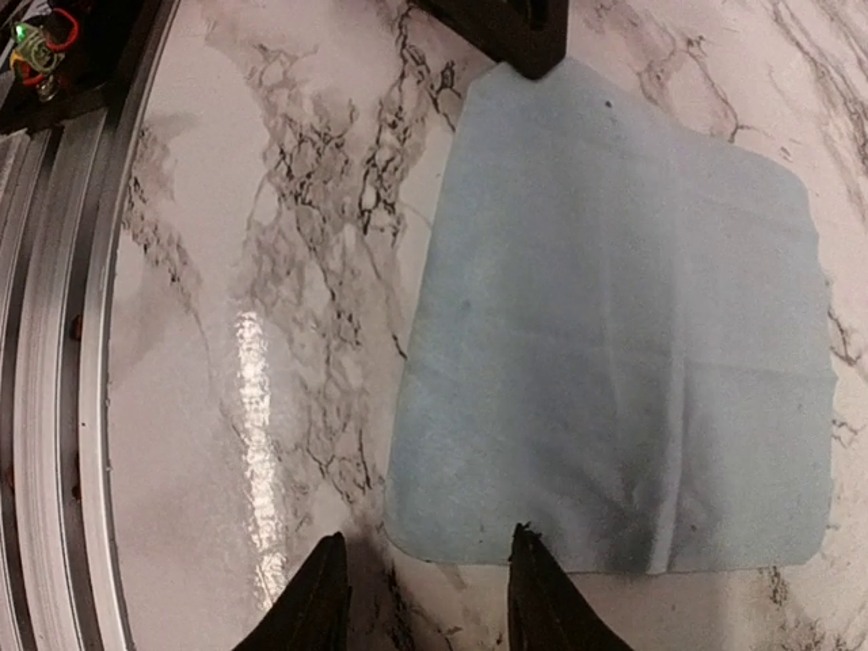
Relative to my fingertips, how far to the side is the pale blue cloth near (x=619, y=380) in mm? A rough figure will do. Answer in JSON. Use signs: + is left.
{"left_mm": -48}
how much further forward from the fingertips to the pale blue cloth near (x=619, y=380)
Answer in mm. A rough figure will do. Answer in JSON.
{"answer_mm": 30}
